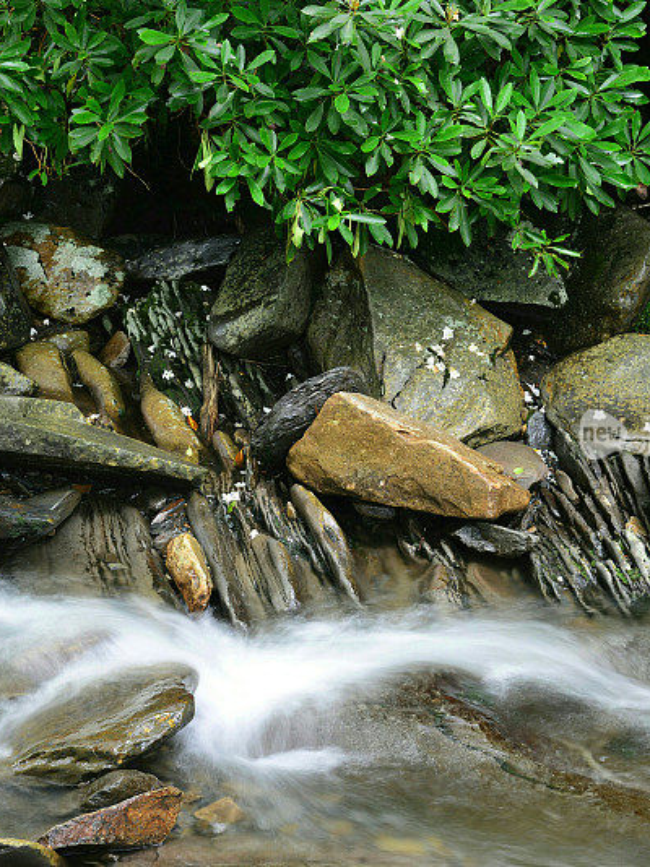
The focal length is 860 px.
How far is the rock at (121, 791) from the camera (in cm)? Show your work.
Opposite edges: (80, 808), (160, 779)
Actual size ~ 34.6 cm
Apparent size = sqrt((160 - 80)**2 + (808 - 779)**2) = 85 px
Depth = focal length * actual size / apparent size = 860 * 34.6 / 85 = 350.1 cm
